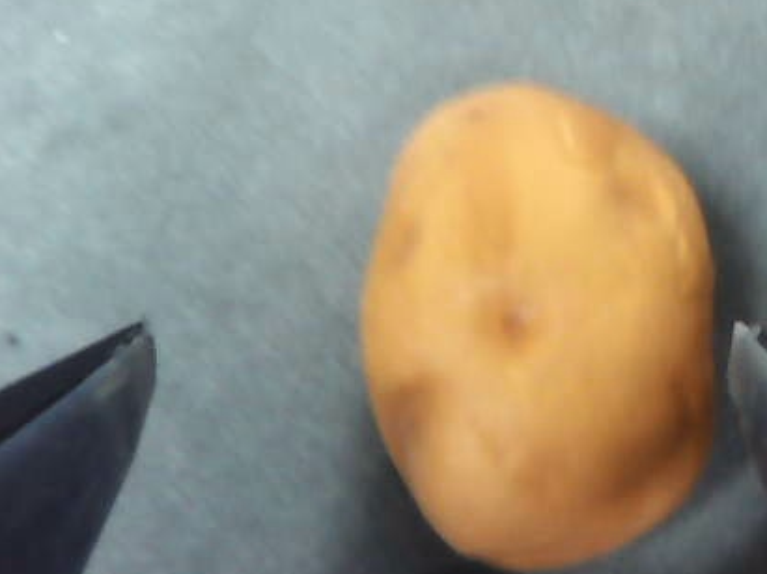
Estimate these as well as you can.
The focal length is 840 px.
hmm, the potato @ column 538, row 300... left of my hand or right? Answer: Should be right.
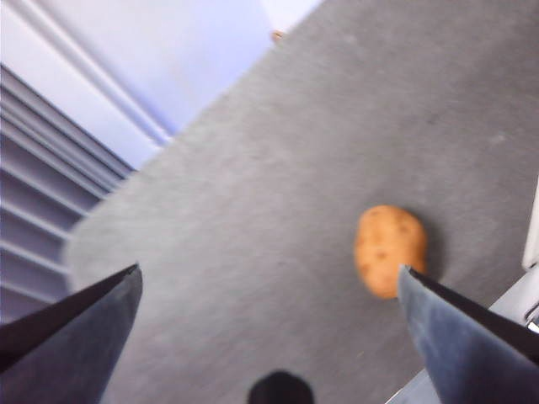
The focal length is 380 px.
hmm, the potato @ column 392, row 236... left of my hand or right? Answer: Should be right.
